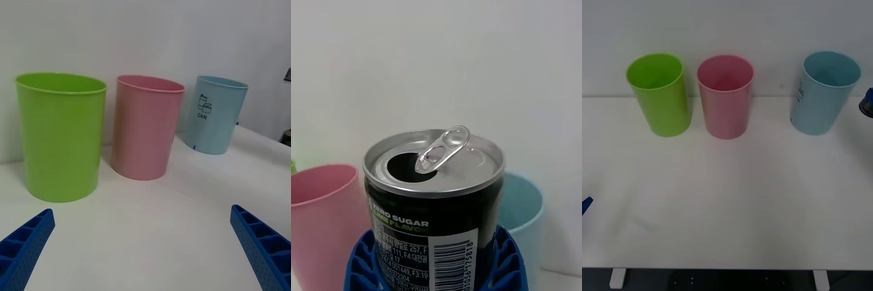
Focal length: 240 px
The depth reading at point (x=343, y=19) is 44.3 cm.
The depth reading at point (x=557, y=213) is 40.2 cm.
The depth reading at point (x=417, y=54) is 41.1 cm.
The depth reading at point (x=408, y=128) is 46.9 cm.
